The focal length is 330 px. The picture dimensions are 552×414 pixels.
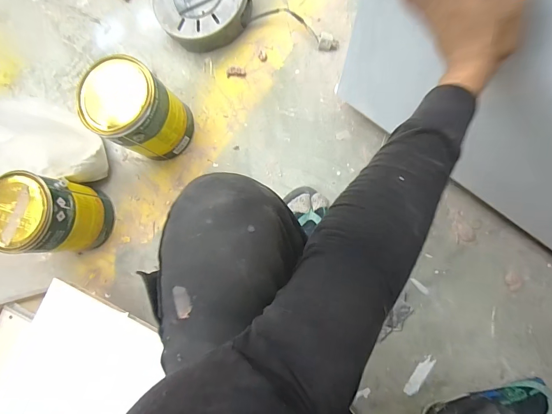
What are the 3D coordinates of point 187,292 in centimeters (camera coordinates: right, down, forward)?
(-7.5, 7.2, 27.6)

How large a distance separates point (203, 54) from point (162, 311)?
0.69 meters

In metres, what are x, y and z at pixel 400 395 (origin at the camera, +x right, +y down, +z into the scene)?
(0.251, 0.382, 0.687)

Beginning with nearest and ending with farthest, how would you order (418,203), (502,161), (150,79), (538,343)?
(418,203) → (150,79) → (538,343) → (502,161)

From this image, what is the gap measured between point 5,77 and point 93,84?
438 millimetres

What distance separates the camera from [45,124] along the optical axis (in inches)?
25.83

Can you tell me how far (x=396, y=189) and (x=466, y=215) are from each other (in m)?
0.47

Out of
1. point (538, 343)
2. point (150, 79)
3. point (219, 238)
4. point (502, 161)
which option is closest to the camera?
point (219, 238)

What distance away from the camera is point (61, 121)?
0.68 metres

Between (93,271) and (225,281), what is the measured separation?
67.7 cm

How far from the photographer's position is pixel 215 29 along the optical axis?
0.75m

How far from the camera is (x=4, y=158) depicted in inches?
25.97

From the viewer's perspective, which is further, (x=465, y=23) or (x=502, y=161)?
(x=502, y=161)

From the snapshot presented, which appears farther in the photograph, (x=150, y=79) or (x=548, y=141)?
(x=548, y=141)

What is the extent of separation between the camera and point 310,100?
763 mm

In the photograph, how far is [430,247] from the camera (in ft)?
2.32

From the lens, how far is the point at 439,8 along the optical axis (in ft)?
1.20

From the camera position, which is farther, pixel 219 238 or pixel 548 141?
pixel 548 141

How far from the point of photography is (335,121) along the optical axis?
0.76 meters

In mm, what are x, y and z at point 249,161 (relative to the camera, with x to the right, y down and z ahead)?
(-65, -107, 773)

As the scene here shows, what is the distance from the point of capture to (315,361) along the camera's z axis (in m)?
0.22

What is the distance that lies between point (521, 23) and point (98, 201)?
0.79 metres

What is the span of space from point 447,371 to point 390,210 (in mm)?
537
